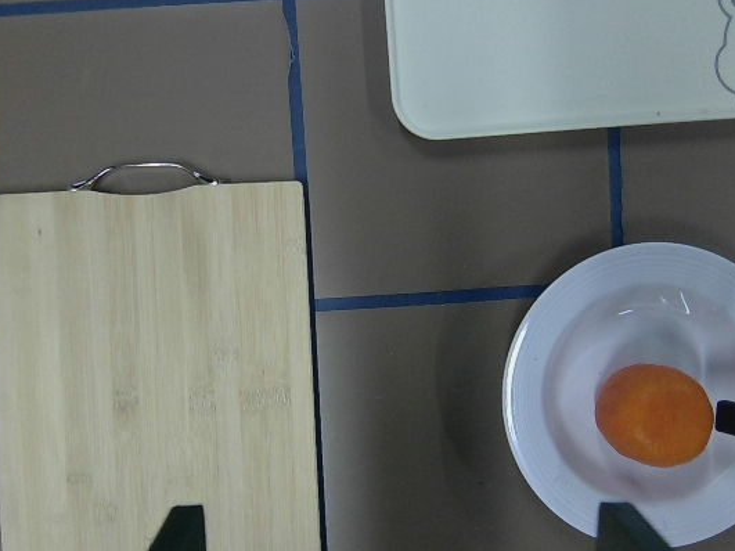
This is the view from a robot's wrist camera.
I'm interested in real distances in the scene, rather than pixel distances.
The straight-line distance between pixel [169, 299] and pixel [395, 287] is 6.7 inches.
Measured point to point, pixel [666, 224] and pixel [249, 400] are 13.6 inches apart.
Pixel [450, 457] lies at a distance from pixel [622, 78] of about 12.5 inches.
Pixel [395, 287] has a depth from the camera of 19.4 inches.
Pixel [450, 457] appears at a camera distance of 19.5 inches.
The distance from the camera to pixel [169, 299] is 18.7 inches.
